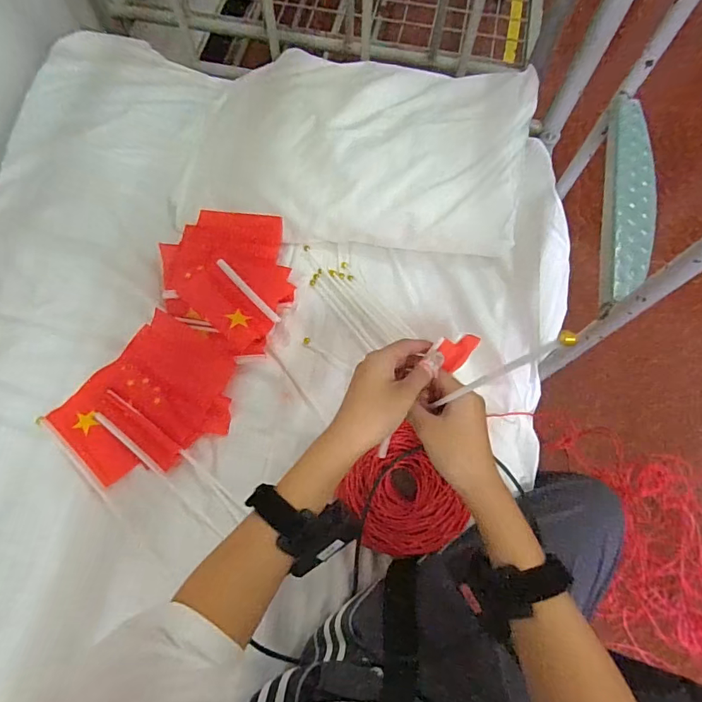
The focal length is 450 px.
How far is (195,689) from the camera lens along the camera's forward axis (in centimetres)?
27.4

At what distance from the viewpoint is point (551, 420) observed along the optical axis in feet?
3.814

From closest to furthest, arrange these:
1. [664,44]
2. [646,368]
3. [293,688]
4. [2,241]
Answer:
[293,688] → [664,44] → [2,241] → [646,368]

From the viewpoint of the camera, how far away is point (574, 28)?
67.6 cm

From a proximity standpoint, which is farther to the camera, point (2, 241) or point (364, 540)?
point (2, 241)

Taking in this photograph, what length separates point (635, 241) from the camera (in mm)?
458

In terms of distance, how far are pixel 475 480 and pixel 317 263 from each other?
40.8 centimetres

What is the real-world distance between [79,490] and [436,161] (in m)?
0.642

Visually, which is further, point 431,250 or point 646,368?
point 646,368

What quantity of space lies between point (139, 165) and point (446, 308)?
1.750 feet

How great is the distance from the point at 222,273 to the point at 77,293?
21.1cm

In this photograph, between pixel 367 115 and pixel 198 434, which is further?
pixel 367 115

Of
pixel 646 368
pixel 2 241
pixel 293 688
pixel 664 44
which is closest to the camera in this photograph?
pixel 293 688

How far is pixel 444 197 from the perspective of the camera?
61.3cm

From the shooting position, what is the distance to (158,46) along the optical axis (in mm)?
1038

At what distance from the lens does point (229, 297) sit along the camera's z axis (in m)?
0.602

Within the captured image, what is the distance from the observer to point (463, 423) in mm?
381

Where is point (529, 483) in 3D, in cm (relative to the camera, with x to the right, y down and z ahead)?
(22.9, 16.9, 57.7)

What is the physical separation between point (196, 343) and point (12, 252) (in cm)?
30.7

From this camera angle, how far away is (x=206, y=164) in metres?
0.718

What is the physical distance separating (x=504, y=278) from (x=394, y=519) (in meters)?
0.350

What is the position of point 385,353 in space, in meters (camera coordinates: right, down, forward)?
(0.030, 0.002, 0.391)

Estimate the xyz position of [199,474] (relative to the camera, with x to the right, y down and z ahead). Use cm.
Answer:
(-19.5, 15.8, 57.8)
